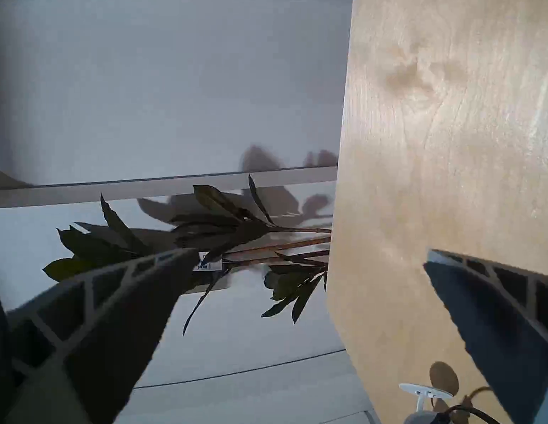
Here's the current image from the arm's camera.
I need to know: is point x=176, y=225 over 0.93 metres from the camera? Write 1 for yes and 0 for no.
1
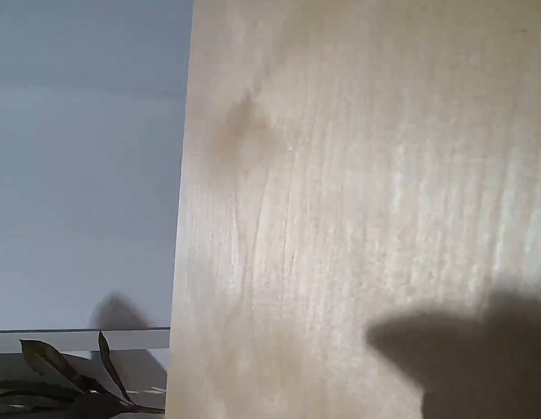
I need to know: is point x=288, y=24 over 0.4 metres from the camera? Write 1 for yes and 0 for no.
0
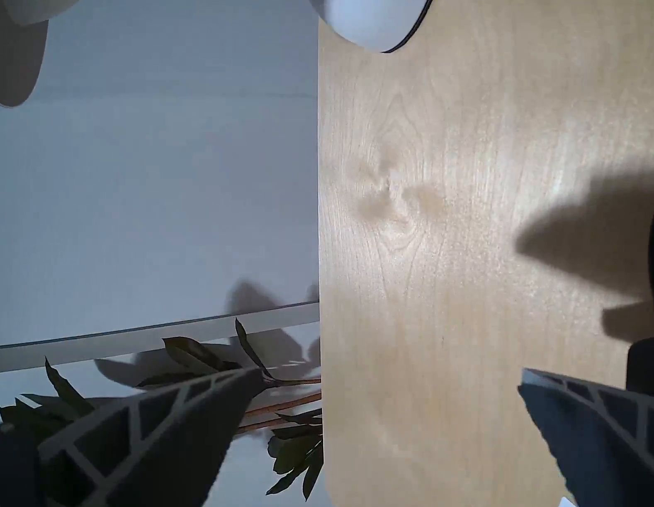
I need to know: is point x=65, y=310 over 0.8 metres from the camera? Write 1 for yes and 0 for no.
1
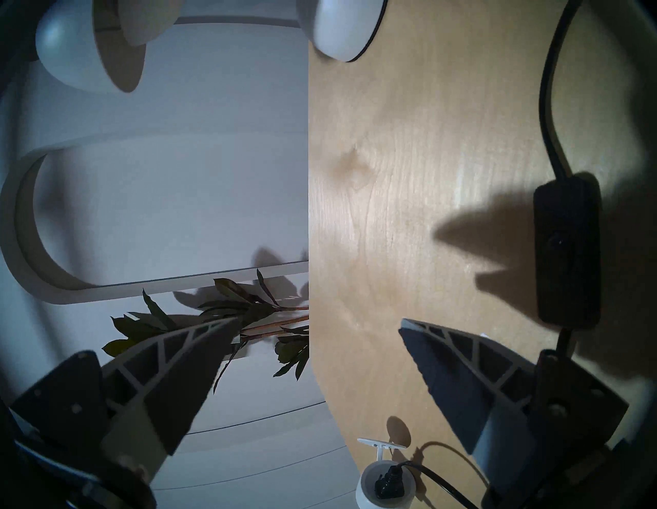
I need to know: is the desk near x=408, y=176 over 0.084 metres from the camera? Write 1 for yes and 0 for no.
1
